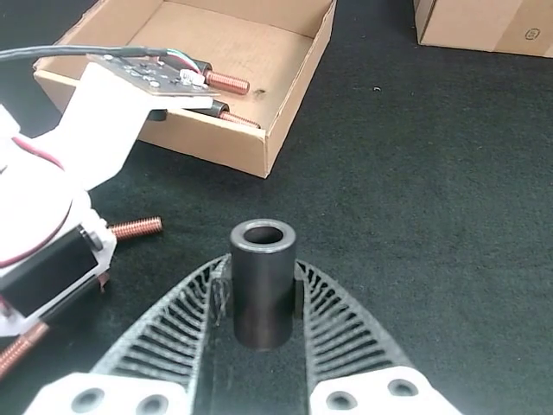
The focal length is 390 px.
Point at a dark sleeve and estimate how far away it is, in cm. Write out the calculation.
Location: (261, 306)
Edge pixels: (263, 219), (263, 350)
Size in pixels = 350 - 219 = 131 px
Physical size: about 4.2 cm
Distance from the camera = focal length * physical size / size in pixels = 390 * 4.2 / 131 = 12.5 cm
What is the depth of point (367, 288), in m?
0.220
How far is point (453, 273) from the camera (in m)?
0.227
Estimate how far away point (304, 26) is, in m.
0.320
